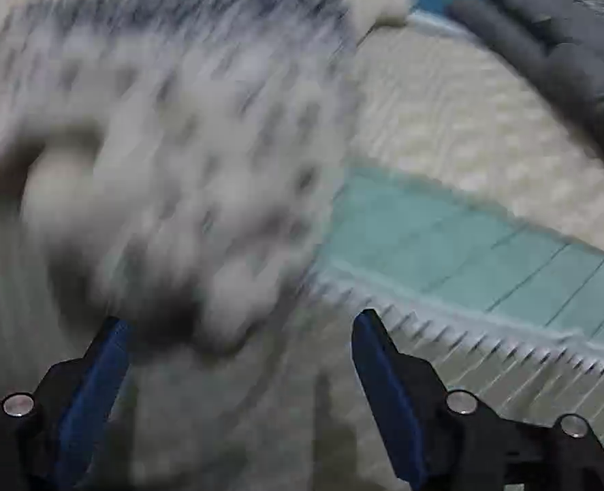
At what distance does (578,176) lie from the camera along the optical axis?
0.24 meters

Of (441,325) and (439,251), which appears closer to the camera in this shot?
(441,325)

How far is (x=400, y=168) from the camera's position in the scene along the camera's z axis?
207 millimetres

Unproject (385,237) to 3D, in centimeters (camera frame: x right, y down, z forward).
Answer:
(3.6, -0.3, 17.7)

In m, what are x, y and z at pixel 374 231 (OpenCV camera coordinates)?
(0.031, -0.006, 0.178)

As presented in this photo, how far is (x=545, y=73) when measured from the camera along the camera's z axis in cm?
34.3

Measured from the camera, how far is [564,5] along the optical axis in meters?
0.32

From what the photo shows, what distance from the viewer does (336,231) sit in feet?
0.57

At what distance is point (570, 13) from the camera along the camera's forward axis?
1.000 ft

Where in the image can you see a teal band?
(528,263)

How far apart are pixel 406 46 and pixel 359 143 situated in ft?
0.54

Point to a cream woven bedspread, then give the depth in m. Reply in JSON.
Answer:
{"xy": [472, 134], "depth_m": 0.243}

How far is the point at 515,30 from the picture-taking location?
36.1 cm

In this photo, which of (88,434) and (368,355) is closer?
(88,434)

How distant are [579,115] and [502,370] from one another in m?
0.30

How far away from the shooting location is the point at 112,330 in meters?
0.10

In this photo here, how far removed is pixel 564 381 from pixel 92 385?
0.568ft

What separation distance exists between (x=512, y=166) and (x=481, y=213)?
0.193ft

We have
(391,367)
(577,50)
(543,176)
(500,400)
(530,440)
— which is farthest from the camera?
(577,50)
